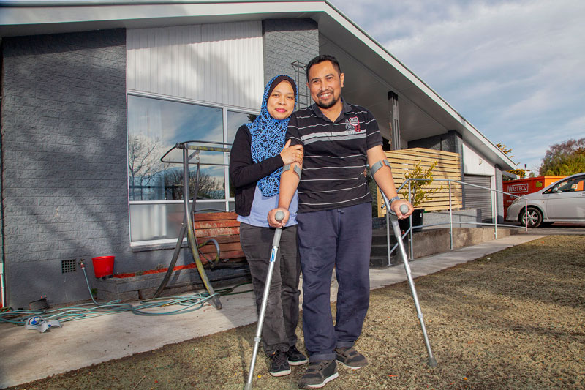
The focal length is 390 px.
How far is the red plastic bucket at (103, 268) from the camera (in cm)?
475.0
